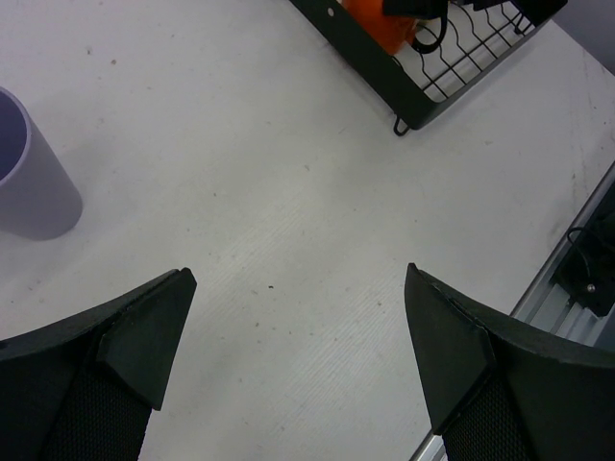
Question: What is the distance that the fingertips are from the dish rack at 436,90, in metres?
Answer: 0.407 m.

